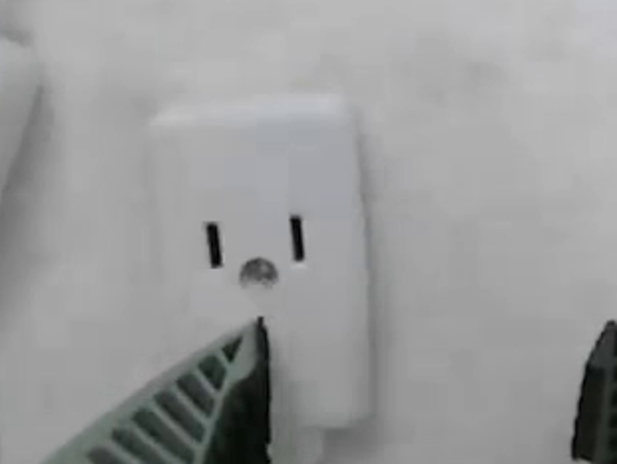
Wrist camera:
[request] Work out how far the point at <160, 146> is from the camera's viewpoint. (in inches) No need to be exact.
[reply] The point at <160, 146> sits about 5 in away.
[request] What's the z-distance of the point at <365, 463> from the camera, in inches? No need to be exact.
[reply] 6 in, roughly.
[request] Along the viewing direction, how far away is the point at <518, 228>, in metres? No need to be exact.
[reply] Roughly 0.14 m.
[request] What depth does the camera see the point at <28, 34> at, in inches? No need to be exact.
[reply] It's 5 in away.
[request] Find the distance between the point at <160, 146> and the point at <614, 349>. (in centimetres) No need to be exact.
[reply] The distance is about 7 cm.
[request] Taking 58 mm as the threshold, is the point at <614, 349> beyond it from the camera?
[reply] yes
